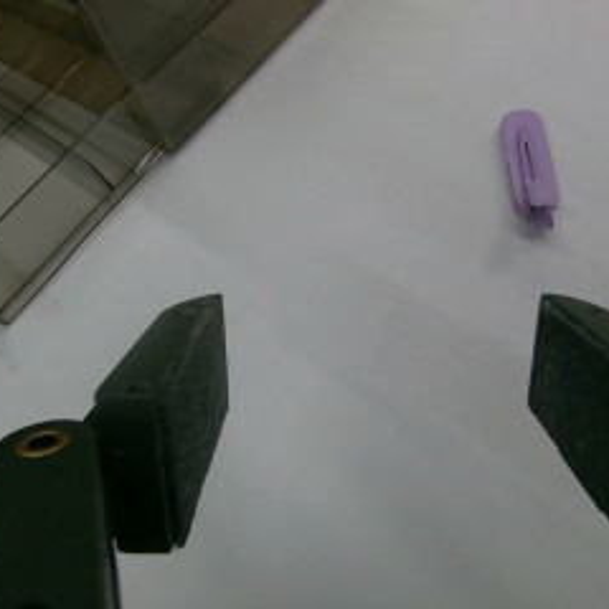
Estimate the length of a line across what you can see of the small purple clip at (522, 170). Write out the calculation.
Physical size ≈ 1.6 cm
Opposite edges: (505, 174), (552, 164)
Size in the image = √((552 - 505)² + (174 - 164)²) = 48 px
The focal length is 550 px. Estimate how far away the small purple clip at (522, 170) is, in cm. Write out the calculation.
Depth = focal length × physical size / size in the image = 550 × 1.6 / 48 = 18.3 cm
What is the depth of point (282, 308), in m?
0.19
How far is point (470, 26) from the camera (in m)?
0.23
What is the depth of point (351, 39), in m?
0.24
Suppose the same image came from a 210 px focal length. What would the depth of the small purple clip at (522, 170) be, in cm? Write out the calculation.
Depth = focal length × physical size / size in the image = 210 × 1.6 / 48 = 7.0 cm
